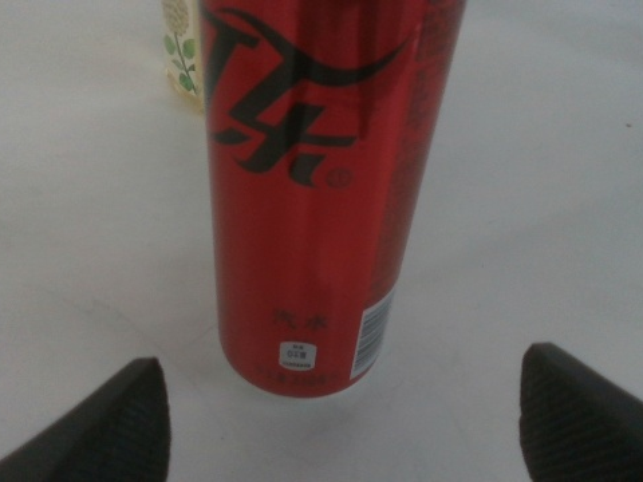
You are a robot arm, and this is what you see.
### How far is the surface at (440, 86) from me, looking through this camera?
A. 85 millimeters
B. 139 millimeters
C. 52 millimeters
B.

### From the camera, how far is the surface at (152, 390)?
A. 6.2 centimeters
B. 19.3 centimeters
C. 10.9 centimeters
C.

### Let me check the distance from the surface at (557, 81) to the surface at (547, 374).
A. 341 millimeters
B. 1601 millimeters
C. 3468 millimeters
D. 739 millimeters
A.

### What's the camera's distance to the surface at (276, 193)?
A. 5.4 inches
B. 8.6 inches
A.

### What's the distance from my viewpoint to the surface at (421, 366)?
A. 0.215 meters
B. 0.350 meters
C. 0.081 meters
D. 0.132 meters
A.

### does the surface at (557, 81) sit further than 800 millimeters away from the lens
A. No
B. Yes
A.

